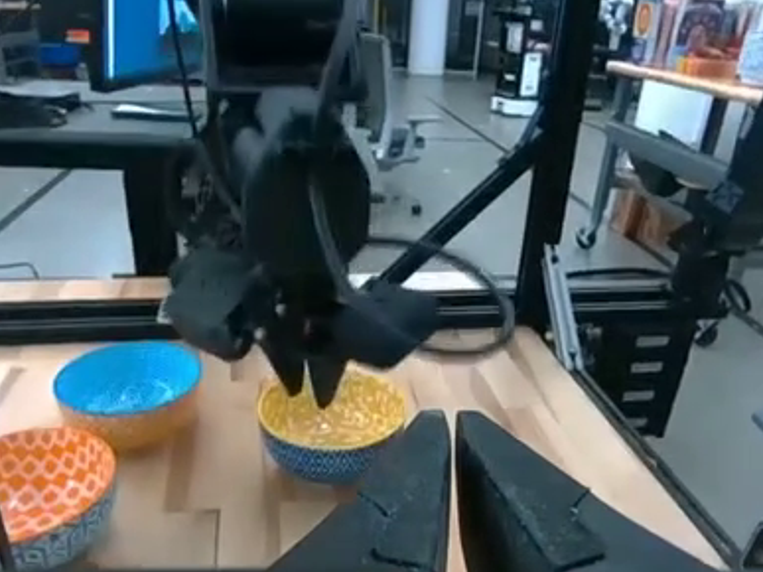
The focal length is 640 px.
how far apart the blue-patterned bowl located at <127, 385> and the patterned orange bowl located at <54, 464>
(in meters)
The 3D distance between the blue-patterned bowl located at <127, 385> and the patterned orange bowl located at <54, 464> comes to 0.110 metres.
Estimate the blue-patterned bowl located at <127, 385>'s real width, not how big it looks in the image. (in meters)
The estimated width of the blue-patterned bowl located at <127, 385> is 0.115 metres.
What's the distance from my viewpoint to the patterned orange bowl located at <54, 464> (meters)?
The patterned orange bowl located at <54, 464> is at a depth of 0.484 metres.
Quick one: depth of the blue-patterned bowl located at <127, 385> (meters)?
Measured from the camera, the blue-patterned bowl located at <127, 385> is 0.581 metres away.
